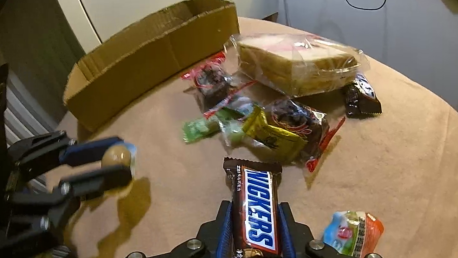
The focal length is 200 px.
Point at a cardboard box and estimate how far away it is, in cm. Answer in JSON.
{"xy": [172, 38], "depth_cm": 18.2}
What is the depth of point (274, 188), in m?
0.121
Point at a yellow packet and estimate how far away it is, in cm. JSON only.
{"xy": [287, 144], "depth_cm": 13.8}
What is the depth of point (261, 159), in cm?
15.5
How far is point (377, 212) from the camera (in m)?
0.122
